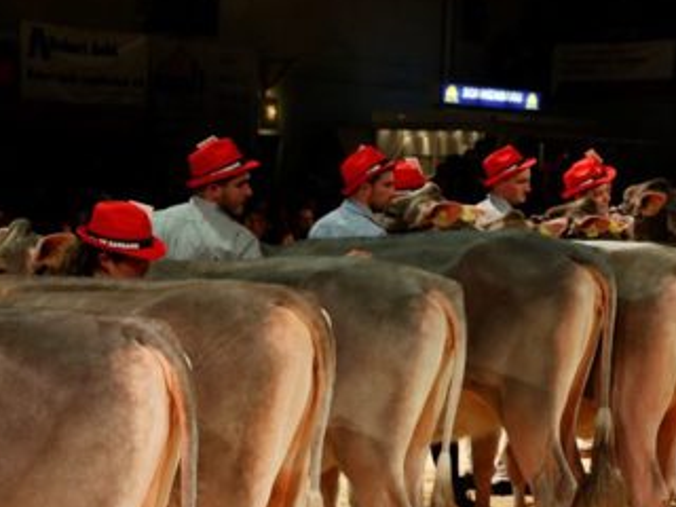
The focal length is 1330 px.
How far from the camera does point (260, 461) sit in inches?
166

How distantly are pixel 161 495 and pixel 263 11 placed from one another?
52.1 ft

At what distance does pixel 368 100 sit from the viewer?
2114 centimetres

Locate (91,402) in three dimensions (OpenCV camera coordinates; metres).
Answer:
(-0.61, 0.37, 3.25)

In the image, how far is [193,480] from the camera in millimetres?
3557

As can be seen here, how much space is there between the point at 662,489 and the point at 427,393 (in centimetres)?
170

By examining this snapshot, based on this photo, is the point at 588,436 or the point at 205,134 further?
the point at 205,134

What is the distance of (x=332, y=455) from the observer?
5.30 meters

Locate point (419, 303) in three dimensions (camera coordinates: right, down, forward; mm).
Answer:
(312, 196, 5140)

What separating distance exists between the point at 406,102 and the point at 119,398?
63.3 feet

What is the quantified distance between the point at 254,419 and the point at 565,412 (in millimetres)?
2560

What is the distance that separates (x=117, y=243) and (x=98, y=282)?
259 millimetres

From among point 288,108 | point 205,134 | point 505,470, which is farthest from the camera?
point 288,108

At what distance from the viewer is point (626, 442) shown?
20.9 ft

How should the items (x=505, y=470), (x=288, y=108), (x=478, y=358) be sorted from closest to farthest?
(x=478, y=358) → (x=505, y=470) → (x=288, y=108)

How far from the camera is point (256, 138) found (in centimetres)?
1752

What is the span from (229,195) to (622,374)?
2100mm

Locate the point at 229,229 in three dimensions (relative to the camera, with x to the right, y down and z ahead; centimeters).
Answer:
(-49, -10, 596)

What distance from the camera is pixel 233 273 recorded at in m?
5.35

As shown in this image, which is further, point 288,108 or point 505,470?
point 288,108

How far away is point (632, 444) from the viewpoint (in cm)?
635

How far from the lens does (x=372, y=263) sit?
5395 millimetres
